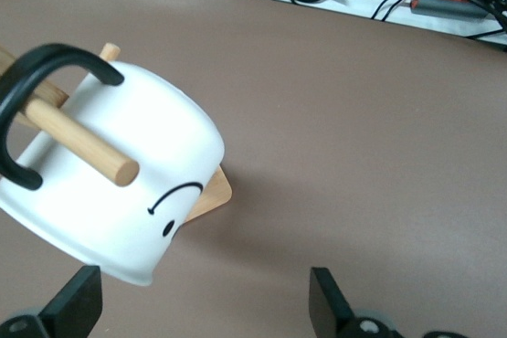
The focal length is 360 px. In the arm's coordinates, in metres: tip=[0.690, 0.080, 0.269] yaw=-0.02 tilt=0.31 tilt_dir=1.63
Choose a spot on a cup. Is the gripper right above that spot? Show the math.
Cup: pixel (105, 195)
Going straight down, the gripper lands at: (226, 252)
Gap right in the picture: about -0.040 m
Gap up in the picture: about 0.041 m
Picture right, in the arm's axes = (cos(yaw), sin(yaw)) = (cos(-0.02), sin(-0.02)) = (1.000, -0.020)
Picture up, in the arm's axes = (-sin(yaw), cos(yaw)) = (0.020, 1.000)
Move = gap right * picture right + gap up * picture up = -0.040 * (1.000, -0.020) + 0.041 * (0.020, 1.000) = (-0.039, 0.042) m
New position = tip + move = (0.690, 0.080) + (-0.039, 0.042) = (0.651, 0.122) m
Distance to move = sqrt((-0.039)^2 + 0.042^2) = 0.057 m
Lined up (within 0.02 m)? 0.057 >= 0.02, so no
